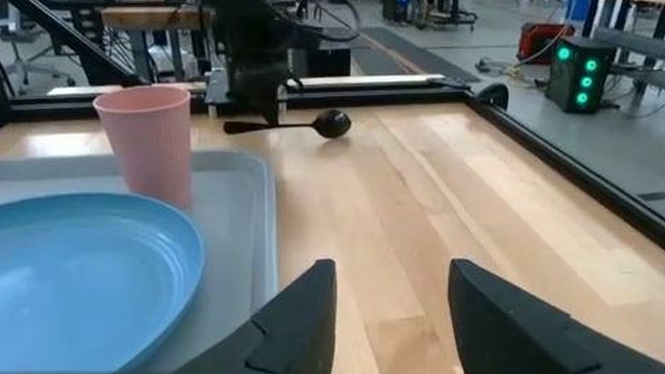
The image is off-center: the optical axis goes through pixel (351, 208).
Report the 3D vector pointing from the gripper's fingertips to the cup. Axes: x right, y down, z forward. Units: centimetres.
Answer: (-18.6, -9.5, 27.0)
